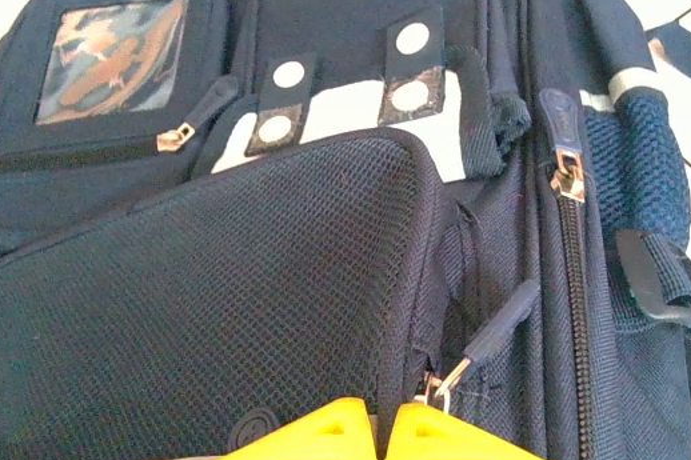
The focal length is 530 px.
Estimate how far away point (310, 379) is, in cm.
12.5
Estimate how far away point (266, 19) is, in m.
0.26
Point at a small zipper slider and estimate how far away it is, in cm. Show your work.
Position in the image: (223, 92)
Endpoints: (160, 151), (236, 79)
Size in the image = sqrt((236 - 160)^2 + (151 - 79)^2) = 105 px
Real size ≈ 4.9 cm
Distance from the camera = focal length * real size / size in the image = 530 * 4.9 / 105 = 24.7 cm
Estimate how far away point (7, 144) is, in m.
0.26
